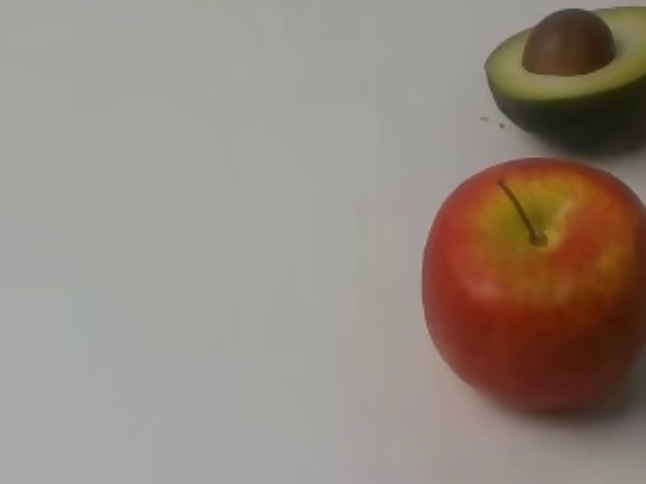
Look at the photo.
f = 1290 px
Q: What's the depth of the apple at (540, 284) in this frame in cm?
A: The apple at (540, 284) sits about 39.8 centimeters away.
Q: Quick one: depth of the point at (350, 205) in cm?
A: Looks like 51.6 centimeters.
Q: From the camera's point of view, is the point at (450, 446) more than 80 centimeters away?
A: no
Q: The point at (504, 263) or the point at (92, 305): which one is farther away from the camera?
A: The point at (92, 305), I'd say.
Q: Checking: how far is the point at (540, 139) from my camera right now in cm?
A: Roughly 53.3 centimeters.
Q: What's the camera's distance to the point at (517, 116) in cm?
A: That's 50.9 centimeters.
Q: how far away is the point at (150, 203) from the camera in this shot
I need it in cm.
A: About 52.3 centimeters.
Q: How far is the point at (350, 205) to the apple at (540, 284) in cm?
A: My estimate is 13.4 centimeters.
